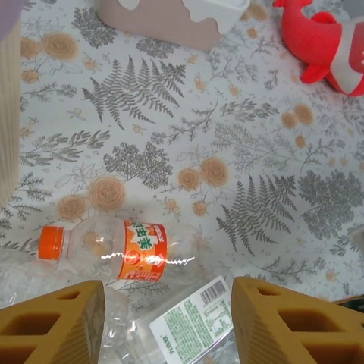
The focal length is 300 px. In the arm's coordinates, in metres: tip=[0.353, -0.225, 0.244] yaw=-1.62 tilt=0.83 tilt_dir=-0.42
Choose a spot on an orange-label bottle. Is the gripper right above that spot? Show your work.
Orange-label bottle: at (128, 251)
Going straight down, the gripper lands at: (84, 284)
Gap right in the image ≈ 0.031 m
Gap up in the image ≈ 0.029 m
Image right, in the arm's axes = (cos(yaw), sin(yaw)) = (cos(-1.62), sin(-1.62)) = (-0.049, -0.999)
Image up, in the arm's axes = (-sin(yaw), cos(yaw)) = (0.999, -0.049)
Move = gap right × image right + gap up × image up = 0.031 × (-0.049, -0.999) + 0.029 × (0.999, -0.049) = (0.027, -0.032) m
Target = tip + move = (0.353, -0.225) + (0.027, -0.032) = (0.380, -0.257) m
Distance to move = √(0.027² + (-0.032)²) = 0.042 m
Lined up (within 0.02 m)? 0.042 ≥ 0.02, so no
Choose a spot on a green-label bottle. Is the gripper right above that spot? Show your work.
Green-label bottle: at (192, 322)
Going straight down, the gripper lands at: (84, 284)
Gap right in the image ≈ 0.102 m
Gap up in the image ≈ -0.037 m
Image right, in the arm's axes = (cos(yaw), sin(yaw)) = (cos(-1.62), sin(-1.62)) = (-0.049, -0.999)
Image up, in the arm's axes = (-sin(yaw), cos(yaw)) = (0.999, -0.049)
Move = gap right × image right + gap up × image up = 0.102 × (-0.049, -0.999) + (-0.037) × (0.999, -0.049) = (-0.042, -0.100) m
Target = tip + move = (0.353, -0.225) + (-0.042, -0.100) = (0.311, -0.325) m
Distance to move = √((-0.042)² + (-0.100)²) = 0.108 m
Lined up (within 0.02 m)? 0.108 ≥ 0.02, so no
